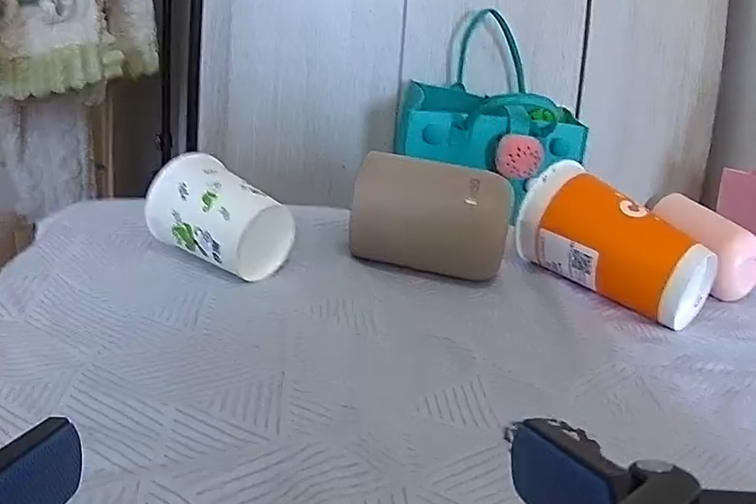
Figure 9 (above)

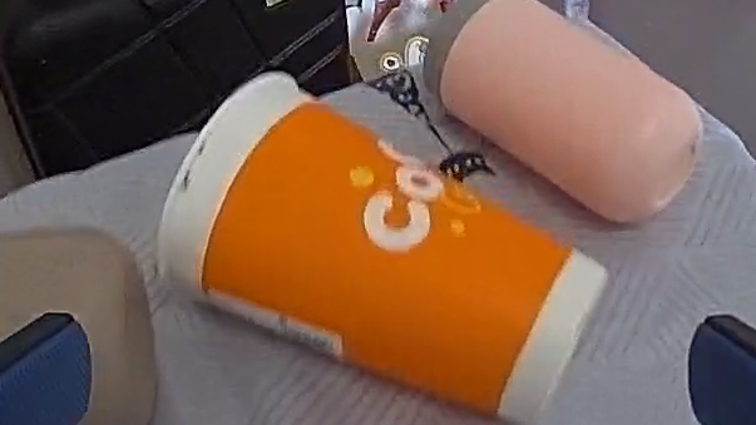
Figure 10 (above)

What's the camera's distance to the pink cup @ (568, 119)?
Estimated at 35.8 cm.
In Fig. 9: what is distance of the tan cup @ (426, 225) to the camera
Roughly 43.5 cm from the viewpoint.
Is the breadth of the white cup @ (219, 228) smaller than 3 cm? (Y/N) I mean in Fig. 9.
N
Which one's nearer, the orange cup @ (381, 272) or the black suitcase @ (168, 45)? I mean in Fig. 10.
Going with the orange cup.
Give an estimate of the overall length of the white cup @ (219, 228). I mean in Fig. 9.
I'd put the white cup @ (219, 228) at 10.4 cm.
